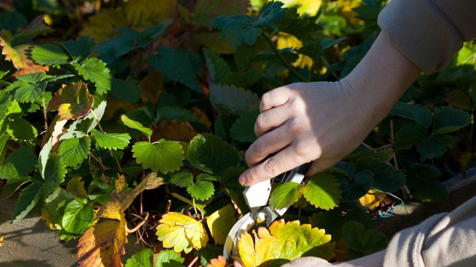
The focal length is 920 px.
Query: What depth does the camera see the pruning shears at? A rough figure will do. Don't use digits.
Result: ninety-six centimetres
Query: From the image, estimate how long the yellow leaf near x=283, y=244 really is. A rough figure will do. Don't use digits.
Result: nine centimetres
